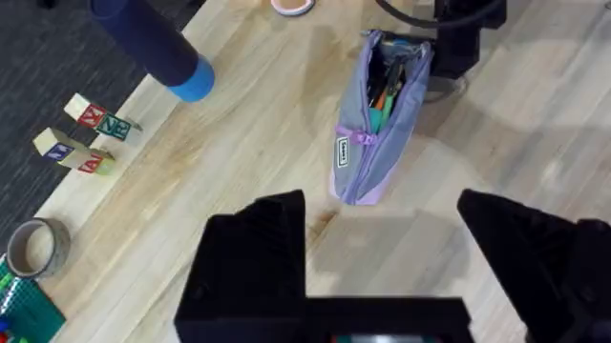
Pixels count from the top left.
**Question:** Which of these is closer to the viewer: the point at <488, 276> or the point at <67, 92>?
**Answer:** the point at <488, 276>

**Question:** checking depth order, the point at <383, 285> or the point at <59, 109> nearer the camera?
**Answer:** the point at <383, 285>

**Question:** dist the point at <431, 122> to the point at <586, 14>? No need to be exact.
**Answer:** 26 cm

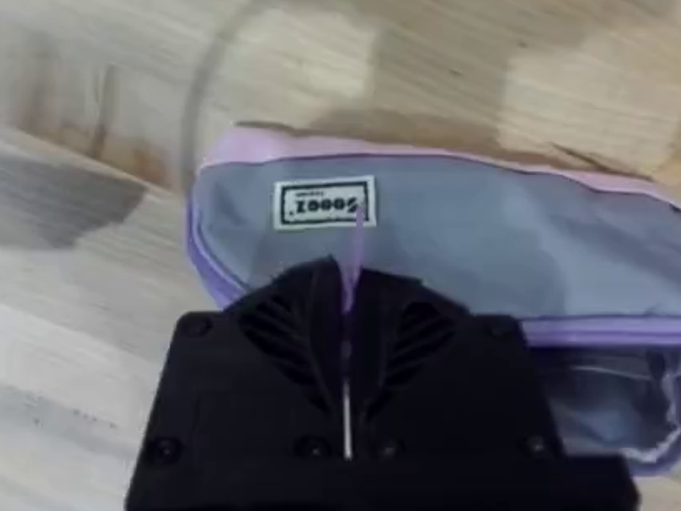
**Question:** Which of these is closer to the viewer: the point at <152, 367> or the point at <485, 153>?
**Answer:** the point at <485, 153>

**Question:** dist the point at <87, 75> to the point at <563, 95>? No need to be exact.
**Answer:** 22 cm

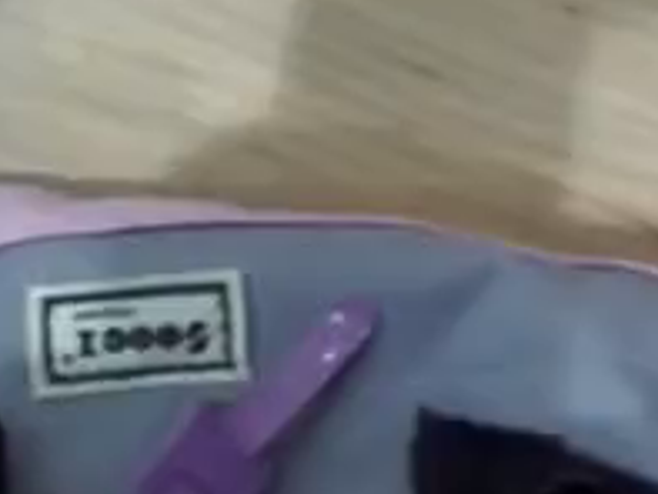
**Question:** Which of these is closer to the viewer: the point at <135, 181> or the point at <51, 428>?
**Answer:** the point at <51, 428>

**Question:** dist the point at <612, 191> to the point at <135, 181>? No need to be exact.
**Answer:** 10 cm

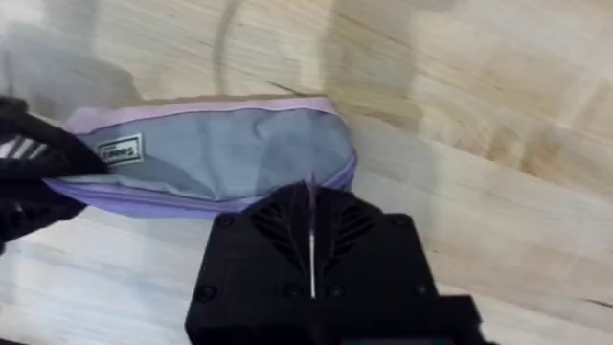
**Question:** Which of these is closer to the viewer: the point at <88, 35> or the point at <342, 163>?
**Answer:** the point at <342, 163>

**Question:** dist the point at <242, 124> to the point at <8, 122>? No need to be exact.
**Answer:** 12 cm

